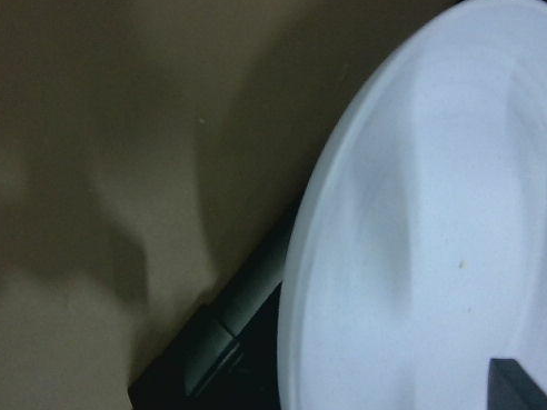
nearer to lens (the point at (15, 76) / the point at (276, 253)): point at (15, 76)
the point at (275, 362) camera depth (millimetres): 180
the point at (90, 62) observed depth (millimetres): 146
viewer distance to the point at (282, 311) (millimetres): 124
